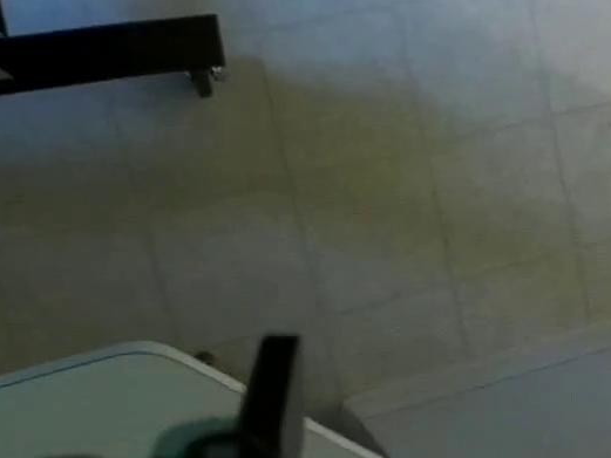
**Guess how far the spot at pixel 76,300 is from the lens. Use metres. Tell me briefly.**
Depth: 1.33 m.

**Guess how far the spot at pixel 394,277 is from the lens. Use metres. Tell me briefly.**
Depth: 1.39 m.

**Guess how far the spot at pixel 114,457 is from the lens. Use metres. Tell me briefly.**
Depth: 0.62 m.

**Guess how far the spot at pixel 265,68 is from the lens. Use metres. Tell me briefly.**
Depth: 1.35 m.

**Guess how far the spot at pixel 537,21 is from the lens. Use metres. Tell me briefly.**
Depth: 1.40 m.

**Guess how far the spot at pixel 567,169 is from the lens. Use metres. Tell me briefly.**
Depth: 1.43 m.

**What is the depth value of the spot at pixel 279,301? Use metres. Tell me briefly.**
The depth is 1.37 m.

